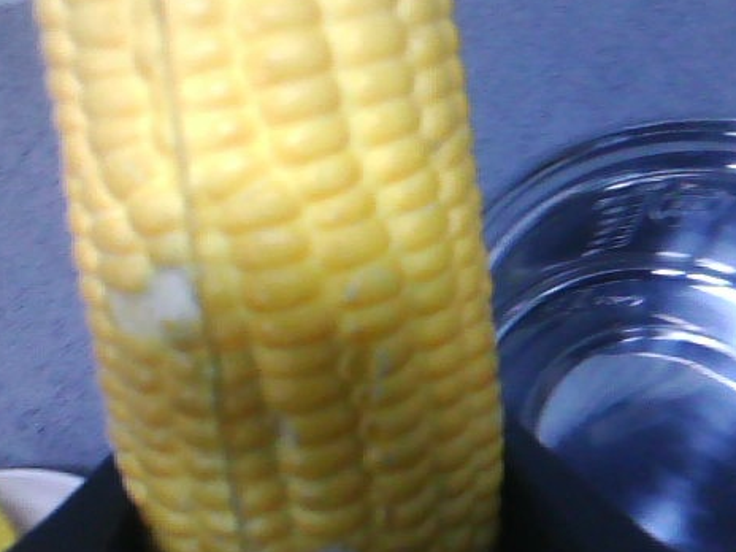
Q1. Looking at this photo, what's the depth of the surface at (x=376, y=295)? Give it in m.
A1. 0.080 m

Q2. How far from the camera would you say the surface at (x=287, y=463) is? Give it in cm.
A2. 8.3 cm

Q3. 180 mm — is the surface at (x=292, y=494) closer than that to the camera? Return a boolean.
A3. True

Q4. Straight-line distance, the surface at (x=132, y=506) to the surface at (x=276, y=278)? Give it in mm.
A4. 36 mm

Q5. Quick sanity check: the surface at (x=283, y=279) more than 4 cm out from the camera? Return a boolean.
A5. True

